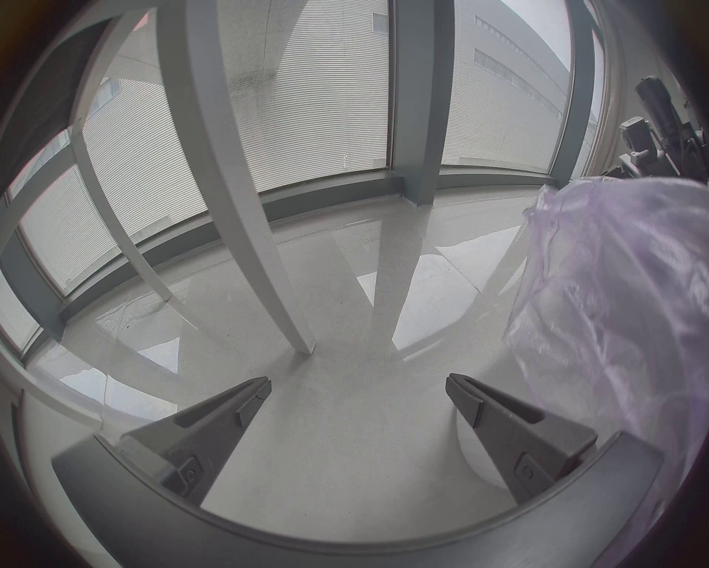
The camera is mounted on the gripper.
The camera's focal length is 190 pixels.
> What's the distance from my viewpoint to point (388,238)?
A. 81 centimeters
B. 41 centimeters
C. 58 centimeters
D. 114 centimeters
B. 41 centimeters
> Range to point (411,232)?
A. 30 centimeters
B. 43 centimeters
B. 43 centimeters
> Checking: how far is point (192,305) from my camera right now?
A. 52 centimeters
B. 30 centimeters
B. 30 centimeters
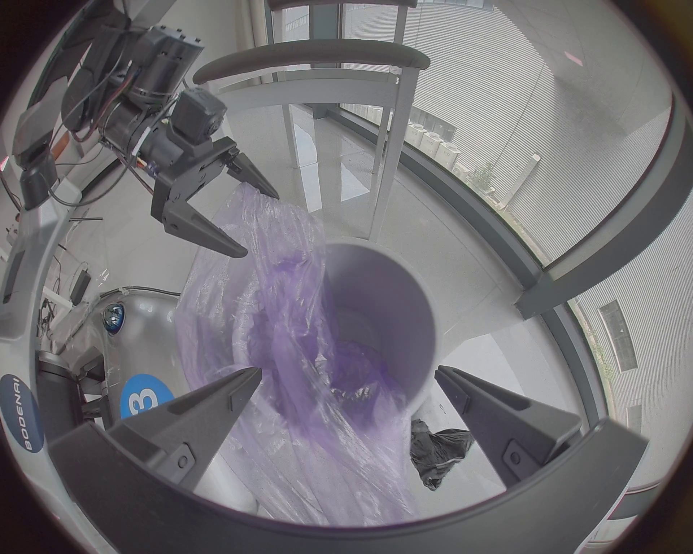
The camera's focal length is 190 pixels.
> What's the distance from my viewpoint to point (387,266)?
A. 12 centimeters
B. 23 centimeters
B. 23 centimeters
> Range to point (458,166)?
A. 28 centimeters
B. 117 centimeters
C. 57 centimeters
C. 57 centimeters
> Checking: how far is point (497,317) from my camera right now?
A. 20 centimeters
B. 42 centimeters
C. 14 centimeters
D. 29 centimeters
B. 42 centimeters
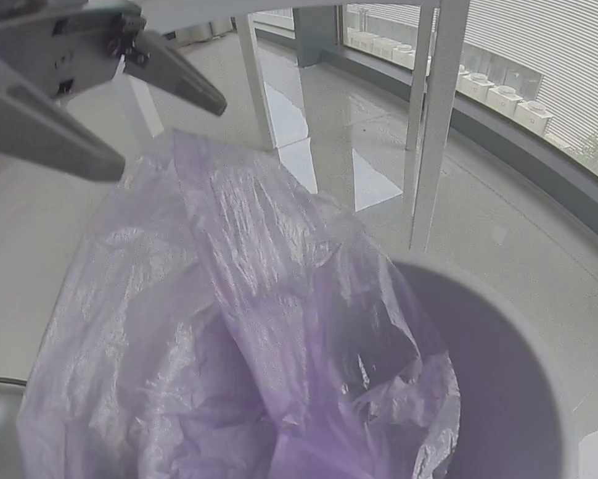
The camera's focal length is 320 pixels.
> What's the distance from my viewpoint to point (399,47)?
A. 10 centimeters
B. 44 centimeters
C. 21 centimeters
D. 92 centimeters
D. 92 centimeters
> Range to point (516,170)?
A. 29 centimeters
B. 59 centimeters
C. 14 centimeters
B. 59 centimeters
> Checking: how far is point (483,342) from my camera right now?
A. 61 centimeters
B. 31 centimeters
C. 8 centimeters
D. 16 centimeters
D. 16 centimeters
